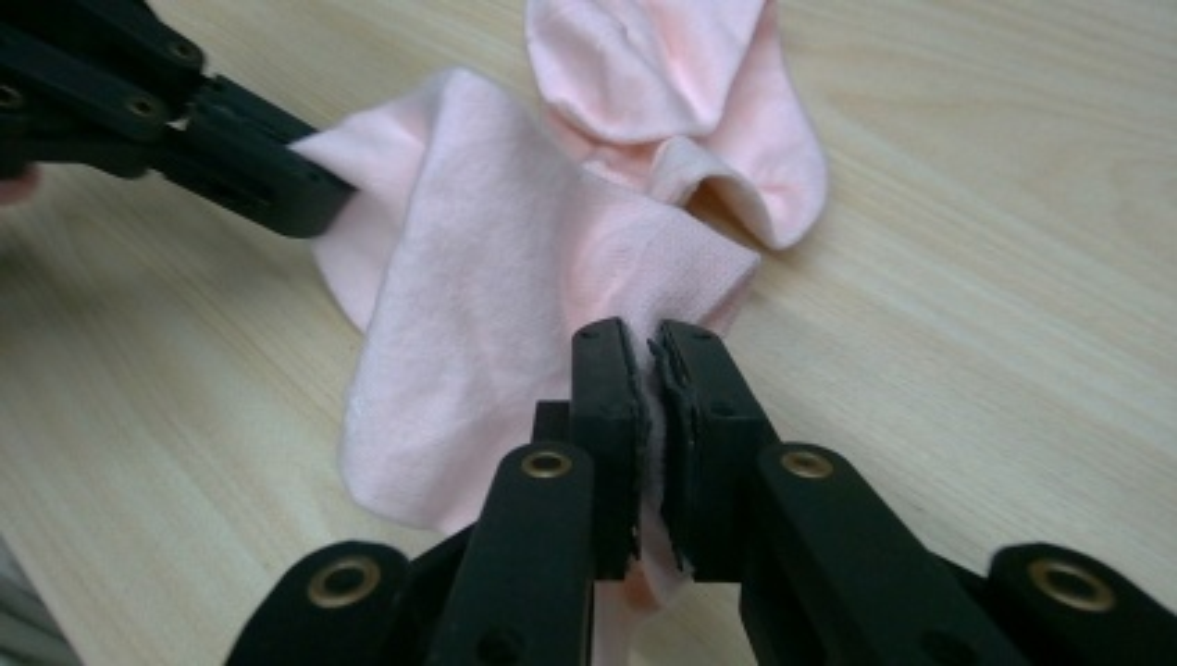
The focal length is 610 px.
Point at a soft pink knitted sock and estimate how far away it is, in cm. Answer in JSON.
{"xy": [667, 92], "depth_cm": 15.9}
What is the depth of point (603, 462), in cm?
7.4
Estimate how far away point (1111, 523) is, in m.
0.126
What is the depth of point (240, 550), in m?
0.149
